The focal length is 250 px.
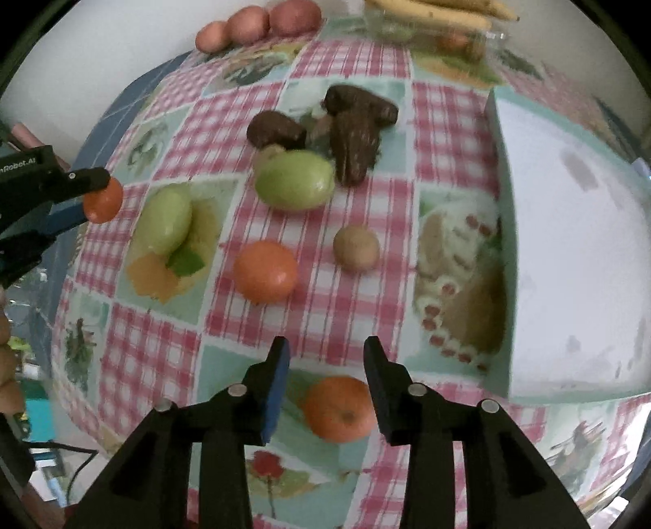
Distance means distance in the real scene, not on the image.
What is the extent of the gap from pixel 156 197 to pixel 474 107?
0.903 feet

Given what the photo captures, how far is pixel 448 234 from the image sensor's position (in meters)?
0.140

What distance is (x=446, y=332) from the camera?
0.419ft

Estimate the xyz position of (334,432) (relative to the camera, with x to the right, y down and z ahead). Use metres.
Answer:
(0.005, 0.073, 0.103)

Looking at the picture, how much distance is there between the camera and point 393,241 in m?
0.145

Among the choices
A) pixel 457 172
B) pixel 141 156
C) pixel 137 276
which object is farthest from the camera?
pixel 141 156

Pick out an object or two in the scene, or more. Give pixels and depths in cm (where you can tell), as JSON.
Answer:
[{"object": "orange", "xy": [339, 409], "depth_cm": 10.4}, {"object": "white box", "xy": [570, 243]}, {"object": "kiwi", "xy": [356, 248], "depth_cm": 12.5}]

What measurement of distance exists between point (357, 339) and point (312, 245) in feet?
0.204

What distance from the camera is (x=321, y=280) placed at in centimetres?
14.7

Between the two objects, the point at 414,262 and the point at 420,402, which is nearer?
the point at 420,402

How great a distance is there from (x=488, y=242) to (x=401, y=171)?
0.075 meters

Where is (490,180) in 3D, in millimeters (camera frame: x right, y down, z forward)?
(120, -72, 141)

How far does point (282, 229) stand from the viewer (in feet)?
0.519

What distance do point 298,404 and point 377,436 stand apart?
49mm

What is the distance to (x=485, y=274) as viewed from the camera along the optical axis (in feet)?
0.428

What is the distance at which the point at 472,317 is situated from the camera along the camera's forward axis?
5.00 inches

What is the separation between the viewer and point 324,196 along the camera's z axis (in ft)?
0.453

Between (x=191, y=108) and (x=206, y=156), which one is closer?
(x=206, y=156)
